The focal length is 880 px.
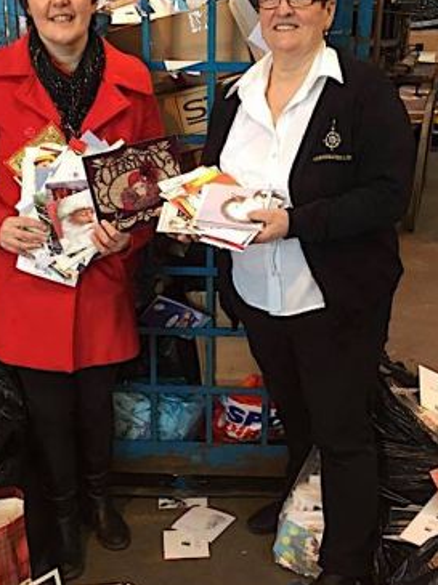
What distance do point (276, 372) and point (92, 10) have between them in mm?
894

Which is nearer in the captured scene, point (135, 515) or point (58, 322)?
point (58, 322)

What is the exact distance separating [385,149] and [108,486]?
1.23m

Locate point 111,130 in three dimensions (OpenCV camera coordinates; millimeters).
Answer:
(-237, -357, 1937)

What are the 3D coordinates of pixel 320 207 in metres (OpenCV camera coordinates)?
(0.19, -0.16, 1.68)

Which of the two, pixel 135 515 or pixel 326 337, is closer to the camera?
pixel 326 337

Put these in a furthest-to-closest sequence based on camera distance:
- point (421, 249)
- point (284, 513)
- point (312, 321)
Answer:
point (421, 249)
point (284, 513)
point (312, 321)

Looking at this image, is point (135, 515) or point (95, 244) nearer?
point (95, 244)

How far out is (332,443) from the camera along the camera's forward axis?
1.93m

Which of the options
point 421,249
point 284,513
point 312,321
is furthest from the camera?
point 421,249

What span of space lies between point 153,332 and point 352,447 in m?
0.68

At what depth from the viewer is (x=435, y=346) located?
11.6ft

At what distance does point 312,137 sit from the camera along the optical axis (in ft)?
5.61

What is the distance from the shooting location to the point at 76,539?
2.24 meters

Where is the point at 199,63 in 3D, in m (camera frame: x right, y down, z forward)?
(-0.05, -0.56, 2.14)

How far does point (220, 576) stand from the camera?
222cm

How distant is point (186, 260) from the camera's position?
238 centimetres

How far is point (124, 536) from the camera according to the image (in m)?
2.32

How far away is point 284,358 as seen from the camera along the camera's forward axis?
6.47 ft

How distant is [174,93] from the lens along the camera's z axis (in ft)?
7.38

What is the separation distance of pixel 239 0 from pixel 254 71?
0.41m

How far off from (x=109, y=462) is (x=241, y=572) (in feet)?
1.48

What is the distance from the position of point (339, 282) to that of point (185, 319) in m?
0.72
